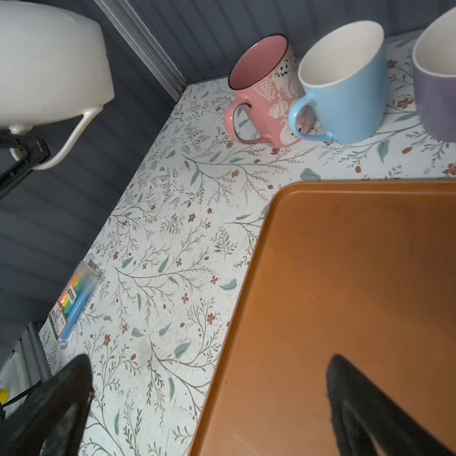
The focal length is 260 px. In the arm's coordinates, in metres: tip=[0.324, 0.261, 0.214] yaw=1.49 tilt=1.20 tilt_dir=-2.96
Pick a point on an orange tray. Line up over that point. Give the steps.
Orange tray: at (426, 279)
Spot straight below the gripper: (333, 401)
Offset right in the picture ≈ 0.104 m
Offset up in the picture ≈ 0.079 m
Picture right, in the arm's axes = (cos(yaw), sin(yaw)) = (cos(1.49), sin(1.49)) = (0.081, 0.997)
Picture up, in the arm's axes = (-sin(yaw), cos(yaw)) = (-0.997, 0.081)
Move = offset right × picture right + offset up × picture up = 0.104 × (0.081, 0.997) + 0.079 × (-0.997, 0.081) = (-0.070, 0.110) m
Goal = tip + move = (0.324, 0.261) + (-0.070, 0.110) = (0.254, 0.371) m
Length of the move = √((-0.070)² + 0.110²) = 0.130 m
Lined up to begin with (within 0.02 m)? 0.130 ≥ 0.02, so no
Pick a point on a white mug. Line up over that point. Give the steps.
White mug: at (23, 60)
Spot straight below the gripper: (333, 401)
Offset right in the picture ≈ -0.090 m
Offset up in the picture ≈ 0.176 m
Picture right, in the arm's axes = (cos(yaw), sin(yaw)) = (cos(1.49), sin(1.49)) = (0.081, 0.997)
Picture up, in the arm's axes = (-sin(yaw), cos(yaw)) = (-0.997, 0.081)
Move = offset right × picture right + offset up × picture up = -0.090 × (0.081, 0.997) + 0.176 × (-0.997, 0.081) = (-0.183, -0.075) m
Goal = tip + move = (0.324, 0.261) + (-0.183, -0.075) = (0.141, 0.186) m
Length of the move = √((-0.183)² + (-0.075)²) = 0.198 m
Lined up to begin with (within 0.02 m)? 0.198 ≥ 0.02, so no
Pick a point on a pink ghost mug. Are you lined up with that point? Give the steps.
Pink ghost mug: at (264, 84)
Spot straight below the gripper: (333, 401)
Offset right in the picture ≈ 0.033 m (measured parallel to the ground, though from here the point appears left of the landing spot)
Offset up in the picture ≈ 0.297 m
Picture right, in the arm's axes = (cos(yaw), sin(yaw)) = (cos(1.49), sin(1.49)) = (0.081, 0.997)
Picture up, in the arm's axes = (-sin(yaw), cos(yaw)) = (-0.997, 0.081)
Move = offset right × picture right + offset up × picture up = 0.033 × (0.081, 0.997) + 0.297 × (-0.997, 0.081) = (-0.293, 0.057) m
Goal = tip + move = (0.324, 0.261) + (-0.293, 0.057) = (0.031, 0.318) m
Length of the move = √((-0.293)² + 0.057²) = 0.298 m
Lined up (within 0.02 m)? 0.298 ≥ 0.02, so no
